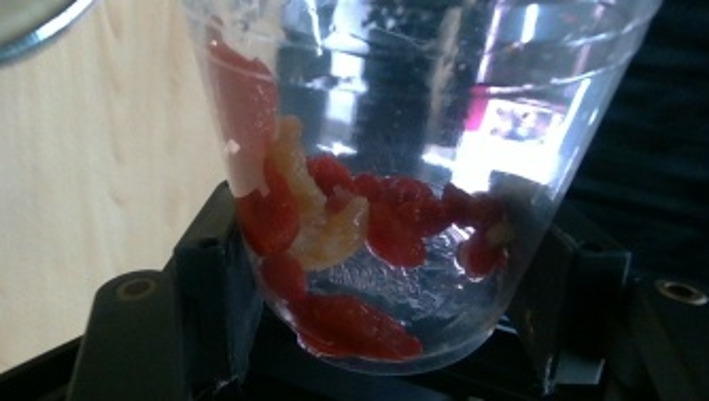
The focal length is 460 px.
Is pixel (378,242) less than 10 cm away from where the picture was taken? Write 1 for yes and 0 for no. 1
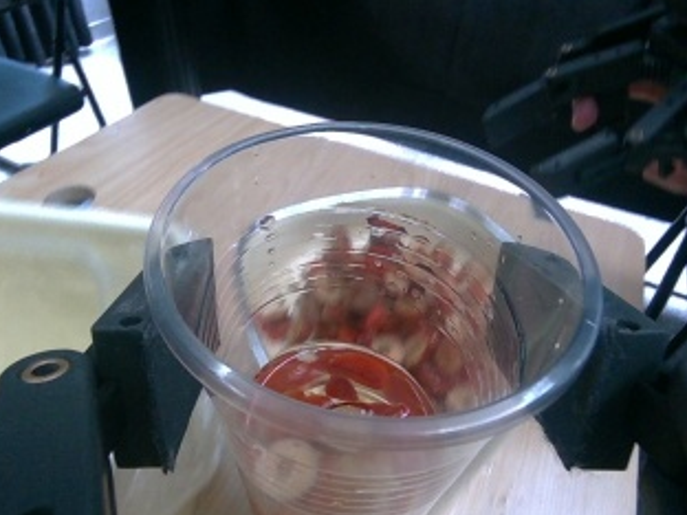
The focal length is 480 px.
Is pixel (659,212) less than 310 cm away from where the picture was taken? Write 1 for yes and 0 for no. 1
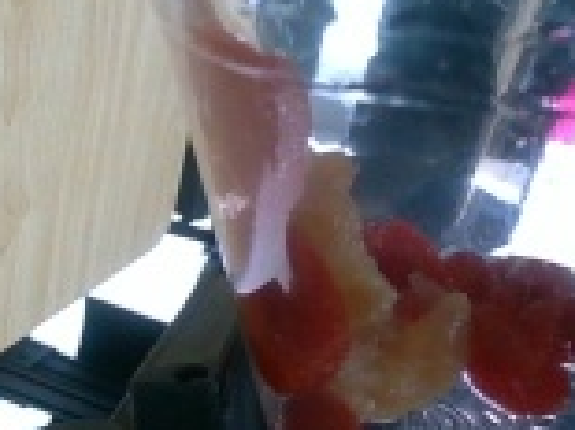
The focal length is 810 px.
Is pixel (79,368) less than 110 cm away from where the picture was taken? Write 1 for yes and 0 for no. 0
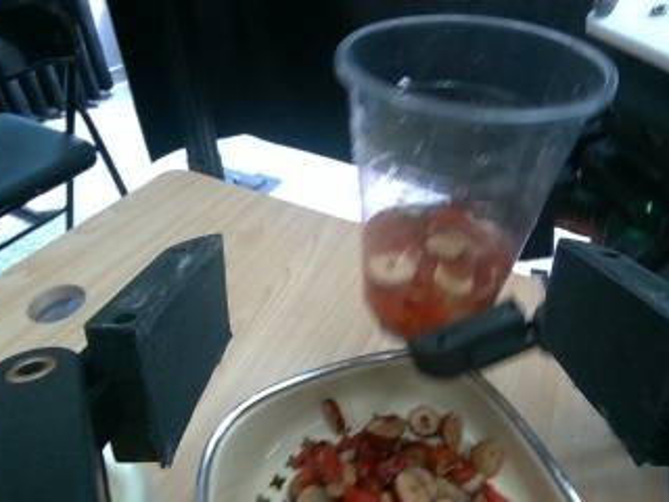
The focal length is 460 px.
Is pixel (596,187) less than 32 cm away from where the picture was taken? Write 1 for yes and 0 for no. 1
